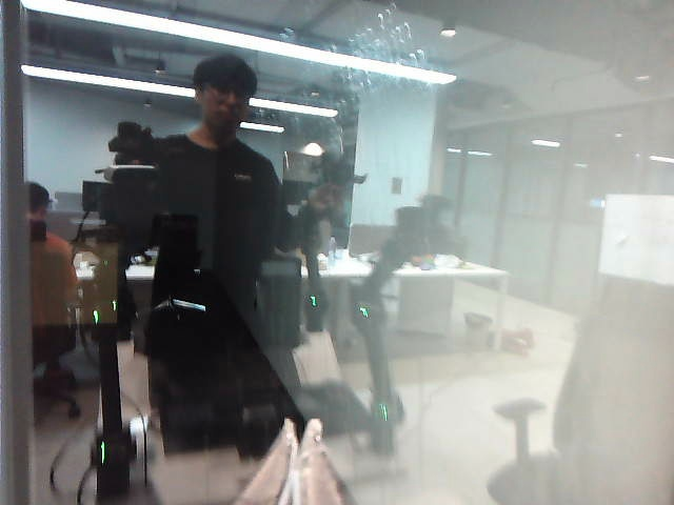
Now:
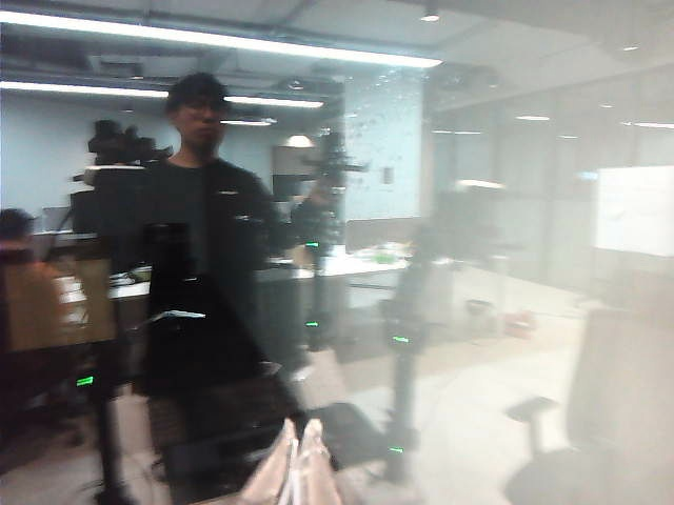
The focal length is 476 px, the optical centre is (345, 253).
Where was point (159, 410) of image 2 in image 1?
[160, 376]
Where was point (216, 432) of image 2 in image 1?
[213, 395]
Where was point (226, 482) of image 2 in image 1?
[219, 437]
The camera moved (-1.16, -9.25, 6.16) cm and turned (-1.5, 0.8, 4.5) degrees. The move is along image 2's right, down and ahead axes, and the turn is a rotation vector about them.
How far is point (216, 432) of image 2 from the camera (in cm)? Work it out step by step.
Same point in image 1: (213, 395)
Lens distortion: small
With the camera's turn undone = (213, 395) rotated by (1.5, -0.8, -4.5) degrees = (218, 392)
Shift in y = 392 - 432 = -40 px
Pixels from centre = 392 - 253 = 139 px
Depth = (focal length · move down - pixels from centre · move ahead) / shift = (476 · (-9.25) - 139 · 6.16) / (-40) = (-4403 - 856.24) / (-40) = -5259.24 / (-40) = 131.5 cm
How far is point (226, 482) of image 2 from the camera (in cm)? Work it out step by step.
Same point in image 1: (219, 437)
Lens distortion: small
With the camera's turn undone = (219, 437) rotated by (1.5, -0.8, -4.5) degrees = (227, 433)
Shift in y = 433 - 482 = -49 px
Pixels from centre = 433 - 253 = 180 px
Depth = (focal length · move down - pixels from centre · move ahead) / shift = (476 · (-9.25) - 180 · 6.16) / (-49) = (-4403 - 1108.8) / (-49) = -5511.8 / (-49) = 112.5 cm
